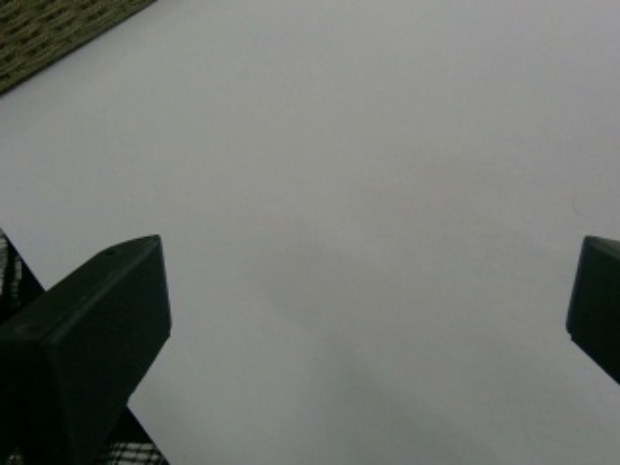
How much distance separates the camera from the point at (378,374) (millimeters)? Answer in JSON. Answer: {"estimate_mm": 183}
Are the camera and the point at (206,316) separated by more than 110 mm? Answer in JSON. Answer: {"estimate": true}
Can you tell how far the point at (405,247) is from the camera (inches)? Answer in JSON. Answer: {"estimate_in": 8.3}
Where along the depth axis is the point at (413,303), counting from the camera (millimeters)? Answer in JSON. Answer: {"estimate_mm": 196}
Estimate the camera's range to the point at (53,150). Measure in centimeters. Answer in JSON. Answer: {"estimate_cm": 30.6}
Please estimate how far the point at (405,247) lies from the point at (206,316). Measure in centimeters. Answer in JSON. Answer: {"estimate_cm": 10.7}
